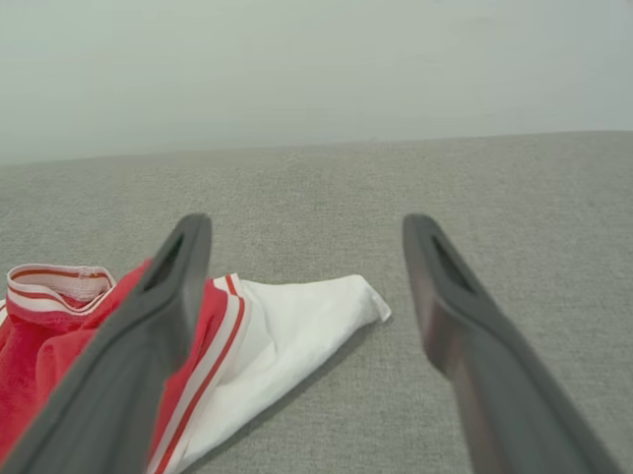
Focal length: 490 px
I'm checking: the spot at pixel x=294, y=192 further than 40 in from the camera?
=> Nope
Now determine: the spot at pixel x=586, y=98 or the spot at pixel x=492, y=340, which is farther from the camera?
=> The spot at pixel x=586, y=98
Figure out the depth difference between the spot at pixel x=307, y=50 and the closer spot at pixel x=188, y=172
No need to be exact.
=> 6 in
The spot at pixel x=368, y=162 and the spot at pixel x=332, y=88: how much farther off is the second one? No need to be exact.
=> 7 in
